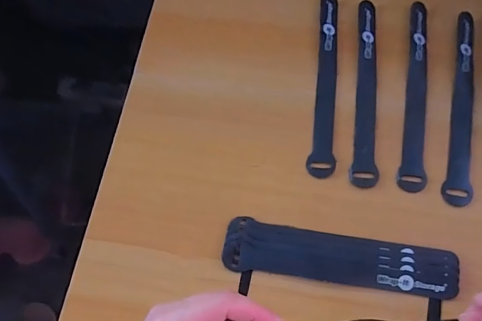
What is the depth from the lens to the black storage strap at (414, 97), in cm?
37.7
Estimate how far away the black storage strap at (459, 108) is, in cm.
37.0
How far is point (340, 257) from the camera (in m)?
0.334
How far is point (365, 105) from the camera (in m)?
0.386
